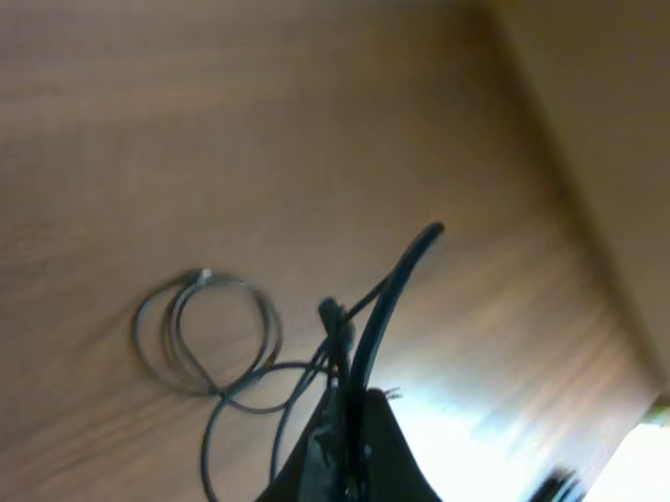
What's the camera's distance to point (90, 423)?
14.3 inches.
Identify the one closer to the camera: point (485, 421) or point (21, 442).
Point (21, 442).
Which is closest to the camera between point (295, 112) and point (480, 56)?
Point (295, 112).
Depth estimate for point (217, 283), please.
17.3 inches.
Point (304, 43) — depth?
22.4 inches.
How far is point (304, 43) away from point (217, 283)?
12.8 inches.
